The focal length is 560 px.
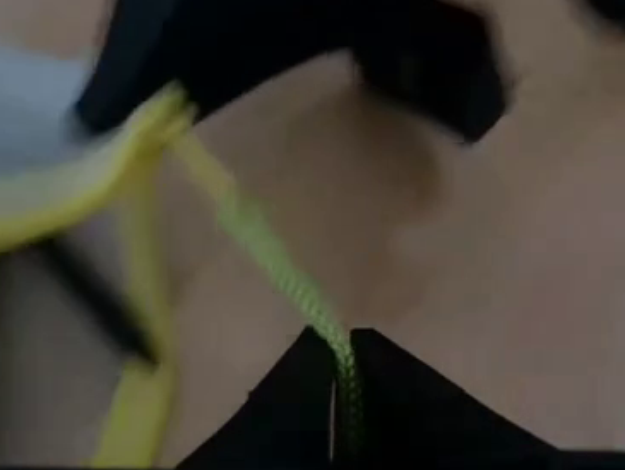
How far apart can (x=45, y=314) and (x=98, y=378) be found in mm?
27

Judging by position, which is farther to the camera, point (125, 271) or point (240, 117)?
point (240, 117)

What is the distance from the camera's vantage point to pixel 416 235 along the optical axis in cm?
20.4

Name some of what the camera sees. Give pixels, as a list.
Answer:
- thin yellow-green pull cord (290,280)

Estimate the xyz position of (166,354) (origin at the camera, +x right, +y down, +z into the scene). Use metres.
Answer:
(-0.045, 0.037, 0.167)

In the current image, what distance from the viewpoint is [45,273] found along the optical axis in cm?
17.2

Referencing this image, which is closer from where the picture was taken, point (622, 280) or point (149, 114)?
point (149, 114)

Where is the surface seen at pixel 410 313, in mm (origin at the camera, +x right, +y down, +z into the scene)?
(33, 27, 190)

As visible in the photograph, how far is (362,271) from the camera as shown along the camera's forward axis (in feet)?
0.635

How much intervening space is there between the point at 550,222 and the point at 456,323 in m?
0.061

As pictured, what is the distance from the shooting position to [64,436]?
151mm

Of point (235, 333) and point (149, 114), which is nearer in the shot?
point (149, 114)

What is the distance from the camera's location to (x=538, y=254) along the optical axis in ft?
0.690

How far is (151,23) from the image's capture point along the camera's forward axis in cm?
12.1

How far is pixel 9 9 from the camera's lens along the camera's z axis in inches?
8.48

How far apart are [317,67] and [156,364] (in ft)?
0.448

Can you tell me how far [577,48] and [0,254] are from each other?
0.856ft

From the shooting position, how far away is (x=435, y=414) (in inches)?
2.65
